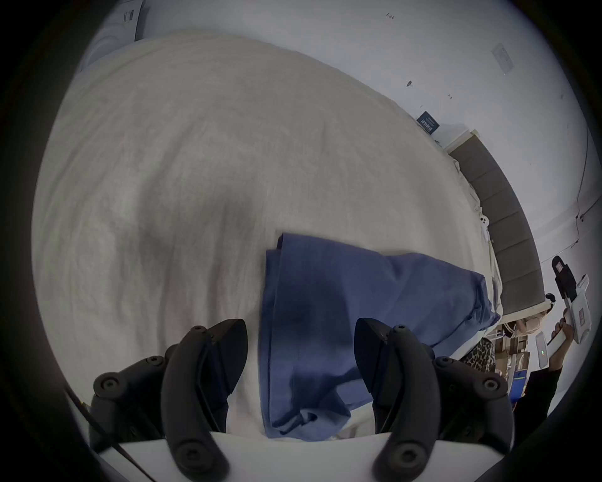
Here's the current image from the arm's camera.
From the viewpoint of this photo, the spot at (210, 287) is 10.4 cm away.
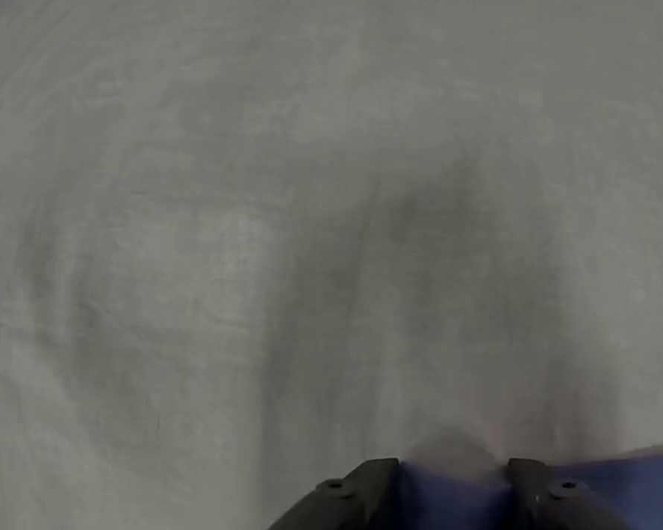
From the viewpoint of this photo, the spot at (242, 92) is 18.4 cm away.
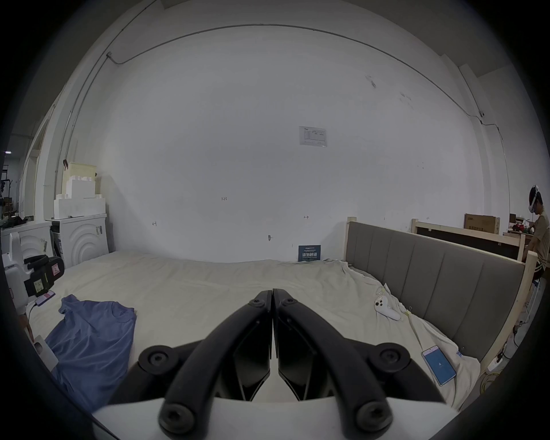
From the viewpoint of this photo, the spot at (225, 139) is 110.3 cm away.
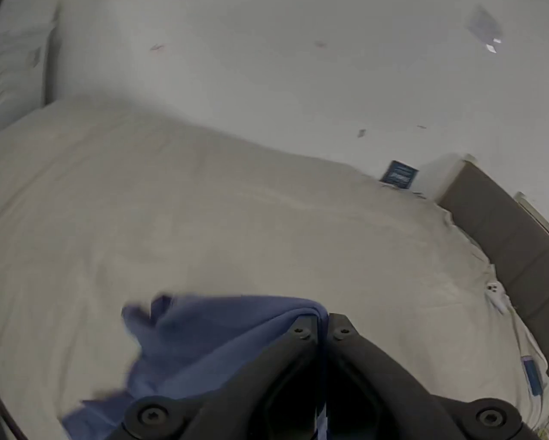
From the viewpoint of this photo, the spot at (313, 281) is 50.4 cm away.
